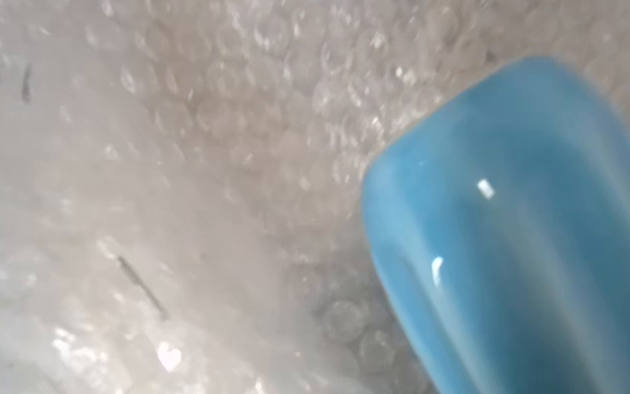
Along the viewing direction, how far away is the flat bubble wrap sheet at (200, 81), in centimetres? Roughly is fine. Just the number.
15

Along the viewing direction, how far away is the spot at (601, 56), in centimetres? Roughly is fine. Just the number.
15

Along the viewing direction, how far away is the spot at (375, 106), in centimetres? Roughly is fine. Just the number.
15

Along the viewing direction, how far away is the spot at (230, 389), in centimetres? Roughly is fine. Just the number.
13

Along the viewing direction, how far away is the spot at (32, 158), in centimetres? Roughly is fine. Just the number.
15

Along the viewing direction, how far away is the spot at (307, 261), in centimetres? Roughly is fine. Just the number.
14

